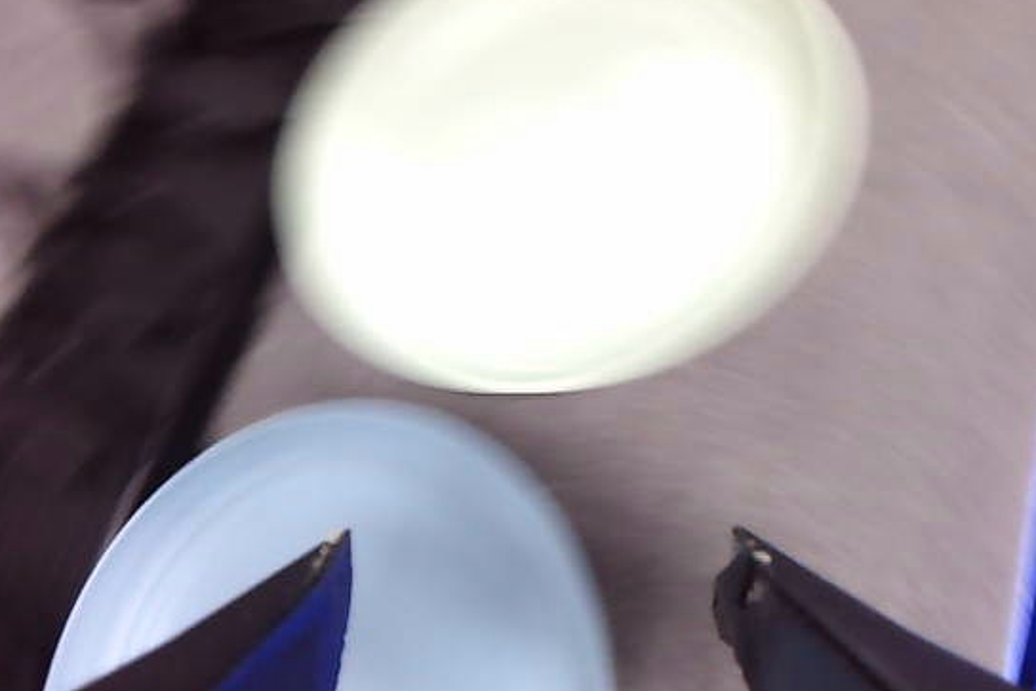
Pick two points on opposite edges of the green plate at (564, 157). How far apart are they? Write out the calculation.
Real size ~ 23.2 cm
Opposite edges: (278, 160), (865, 160)
Apparent size = 865 - 278 = 587 px
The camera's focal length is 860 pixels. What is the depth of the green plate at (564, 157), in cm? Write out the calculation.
Distance from the camera = focal length * real size / apparent size = 860 * 23.2 / 587 = 34.0 cm
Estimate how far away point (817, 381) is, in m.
0.279
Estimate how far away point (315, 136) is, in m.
0.365
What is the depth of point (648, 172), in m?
0.319
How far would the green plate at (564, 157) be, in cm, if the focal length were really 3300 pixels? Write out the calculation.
Distance from the camera = focal length * real size / apparent size = 3300 * 23.2 / 587 = 130.4 cm
